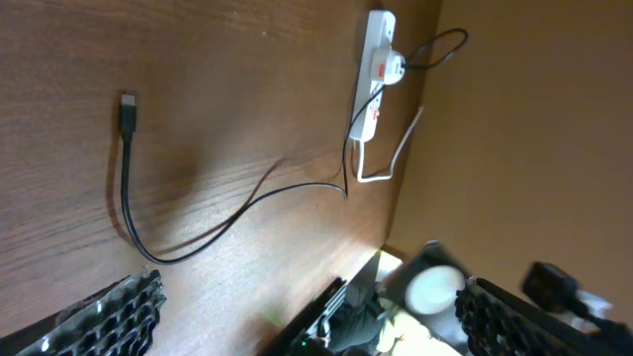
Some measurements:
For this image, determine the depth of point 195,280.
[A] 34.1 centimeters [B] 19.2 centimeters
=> A
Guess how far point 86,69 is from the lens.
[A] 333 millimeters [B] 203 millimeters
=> B
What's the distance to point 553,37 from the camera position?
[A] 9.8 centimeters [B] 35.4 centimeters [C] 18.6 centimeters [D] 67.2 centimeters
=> D
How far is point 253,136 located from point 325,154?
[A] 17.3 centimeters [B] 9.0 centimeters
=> A
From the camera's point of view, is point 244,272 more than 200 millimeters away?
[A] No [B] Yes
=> B
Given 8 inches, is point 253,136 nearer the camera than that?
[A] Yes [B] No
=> B
